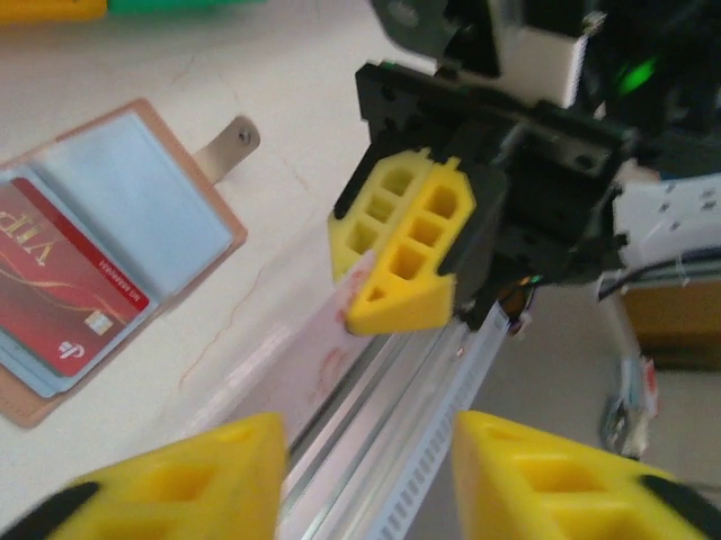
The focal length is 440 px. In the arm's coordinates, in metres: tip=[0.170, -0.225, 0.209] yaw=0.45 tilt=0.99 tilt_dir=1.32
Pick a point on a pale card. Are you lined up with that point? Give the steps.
Pale card: at (318, 360)
Going straight down, the gripper lands at: (110, 403)
Offset right in the image ≈ 0.022 m
Offset up in the image ≈ 0.017 m
Image right, in the arm's axes = (cos(yaw), sin(yaw)) = (cos(0.45), sin(0.45)) = (0.900, 0.435)
Image up, in the arm's axes = (-sin(yaw), cos(yaw)) = (-0.435, 0.900)
Move = offset right * image right + offset up * image up = 0.022 * (0.900, 0.435) + 0.017 * (-0.435, 0.900) = (0.012, 0.025) m
New position = tip + move = (0.170, -0.225) + (0.012, 0.025) = (0.182, -0.200) m
Length of the move = sqrt(0.012^2 + 0.025^2) = 0.028 m
Lined up (within 0.02 m)? 0.028 >= 0.02, so no
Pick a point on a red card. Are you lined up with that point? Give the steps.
Red card: at (63, 288)
Going straight down, the gripper lands at: (110, 403)
Offset right in the image ≈ -0.031 m
Offset up in the image ≈ 0.056 m
Image right, in the arm's axes = (cos(yaw), sin(yaw)) = (cos(0.45), sin(0.45)) = (0.900, 0.435)
Image up, in the arm's axes = (-sin(yaw), cos(yaw)) = (-0.435, 0.900)
Move = offset right * image right + offset up * image up = -0.031 * (0.900, 0.435) + 0.056 * (-0.435, 0.900) = (-0.052, 0.037) m
New position = tip + move = (0.170, -0.225) + (-0.052, 0.037) = (0.118, -0.188) m
Length of the move = sqrt((-0.052)^2 + 0.037^2) = 0.064 m
Lined up (within 0.02 m)? 0.064 >= 0.02, so no
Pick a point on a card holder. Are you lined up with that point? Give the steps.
Card holder: at (170, 215)
Going straight down, the gripper lands at: (110, 403)
Offset right in the image ≈ 0.016 m
Offset up in the image ≈ 0.104 m
Image right, in the arm's axes = (cos(yaw), sin(yaw)) = (cos(0.45), sin(0.45)) = (0.900, 0.435)
Image up, in the arm's axes = (-sin(yaw), cos(yaw)) = (-0.435, 0.900)
Move = offset right * image right + offset up * image up = 0.016 * (0.900, 0.435) + 0.104 * (-0.435, 0.900) = (-0.031, 0.101) m
New position = tip + move = (0.170, -0.225) + (-0.031, 0.101) = (0.139, -0.124) m
Length of the move = sqrt((-0.031)^2 + 0.101^2) = 0.106 m
Lined up (within 0.02 m)? 0.106 >= 0.02, so no
